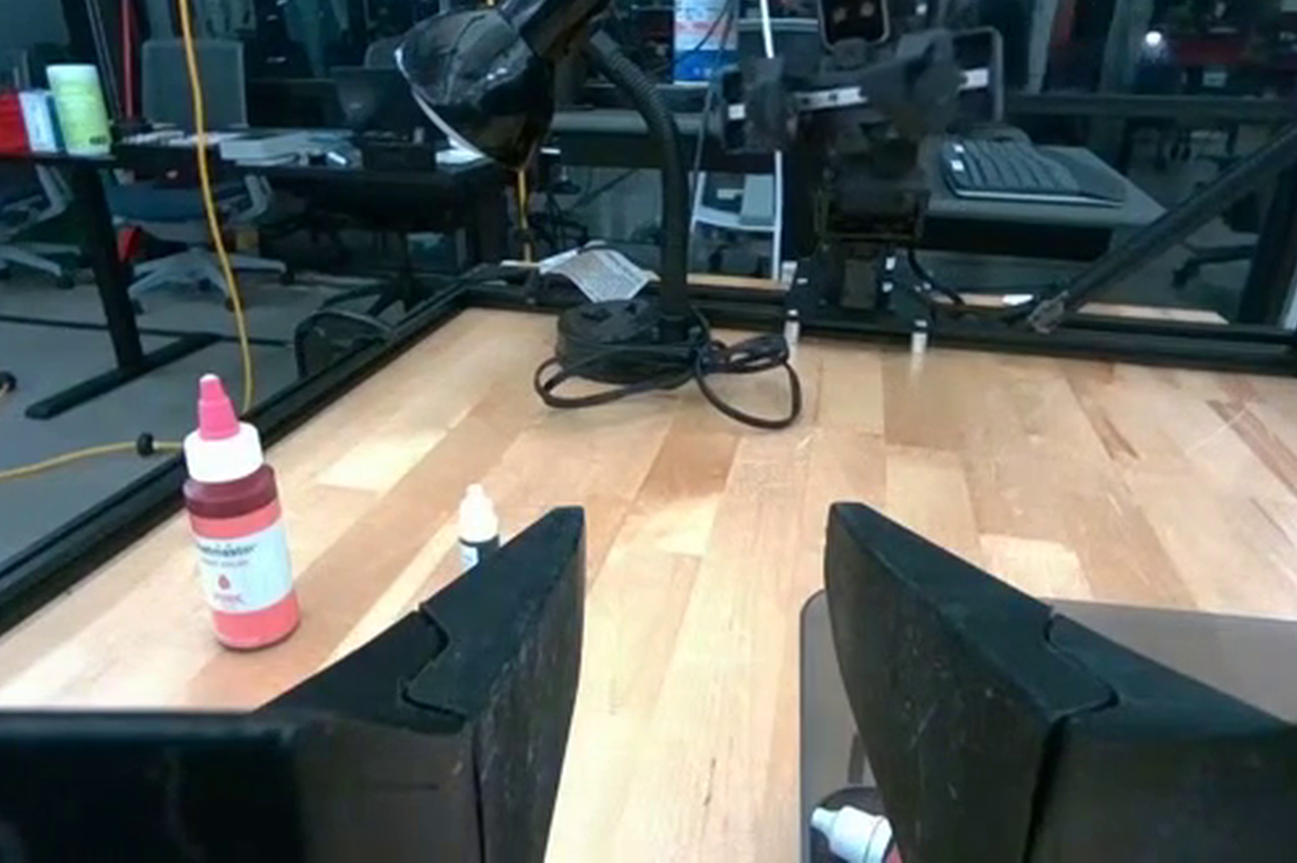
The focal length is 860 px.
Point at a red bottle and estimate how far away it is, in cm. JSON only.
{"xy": [235, 527], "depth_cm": 34.2}
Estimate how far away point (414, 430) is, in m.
0.570
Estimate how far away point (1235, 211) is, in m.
0.648
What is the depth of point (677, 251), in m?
0.657
